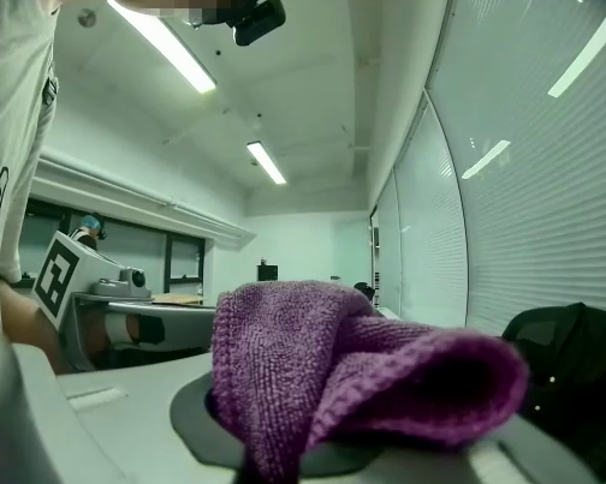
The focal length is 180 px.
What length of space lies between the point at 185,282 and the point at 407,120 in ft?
14.057

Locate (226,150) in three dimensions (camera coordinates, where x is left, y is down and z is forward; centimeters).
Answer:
(140.7, -172.4, 304.9)

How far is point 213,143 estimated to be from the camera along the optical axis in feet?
9.175

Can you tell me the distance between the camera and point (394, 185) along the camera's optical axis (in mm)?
2031

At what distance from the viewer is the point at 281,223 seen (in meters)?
4.421

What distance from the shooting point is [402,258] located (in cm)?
186.2

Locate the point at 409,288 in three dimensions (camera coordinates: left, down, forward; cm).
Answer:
(-103.9, 44.7, 160.7)

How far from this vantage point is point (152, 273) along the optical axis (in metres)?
2.554

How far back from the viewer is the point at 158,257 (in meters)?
2.702

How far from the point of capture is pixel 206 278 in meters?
3.718

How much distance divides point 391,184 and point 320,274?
249.1 cm

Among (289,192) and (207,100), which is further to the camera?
(289,192)

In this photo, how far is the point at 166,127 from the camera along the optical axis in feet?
7.269

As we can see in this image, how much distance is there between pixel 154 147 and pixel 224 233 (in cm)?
232.5

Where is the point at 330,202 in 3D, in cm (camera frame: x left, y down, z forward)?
(-63.7, -93.5, 421.8)

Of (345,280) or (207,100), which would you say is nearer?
(207,100)

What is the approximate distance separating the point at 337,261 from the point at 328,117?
2801mm

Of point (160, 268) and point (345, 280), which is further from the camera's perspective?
point (345, 280)

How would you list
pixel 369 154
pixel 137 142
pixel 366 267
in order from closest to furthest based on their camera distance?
1. pixel 137 142
2. pixel 369 154
3. pixel 366 267

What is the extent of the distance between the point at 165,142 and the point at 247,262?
3.192m

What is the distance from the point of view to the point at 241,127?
249.3 cm

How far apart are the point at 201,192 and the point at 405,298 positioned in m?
3.682

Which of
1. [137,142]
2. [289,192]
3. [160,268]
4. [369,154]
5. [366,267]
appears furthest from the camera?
[289,192]
